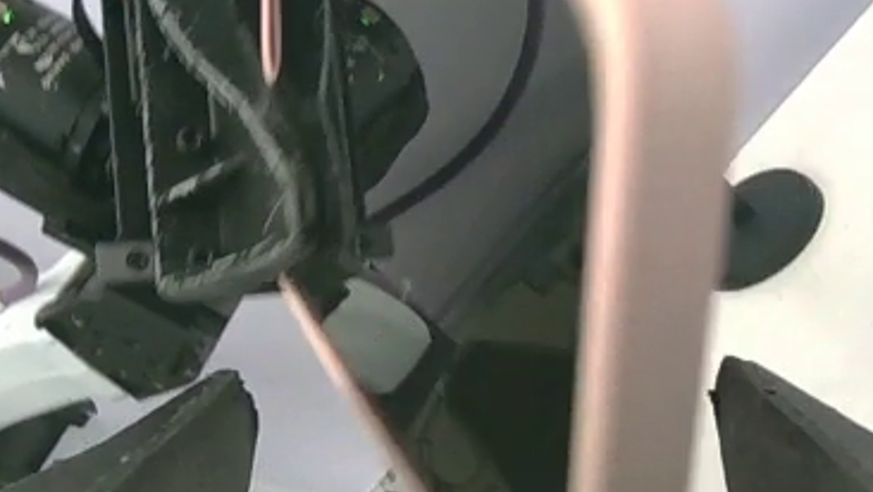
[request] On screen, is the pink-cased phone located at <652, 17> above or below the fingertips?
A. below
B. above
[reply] B.
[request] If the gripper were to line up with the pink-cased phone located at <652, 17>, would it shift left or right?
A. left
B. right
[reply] B.
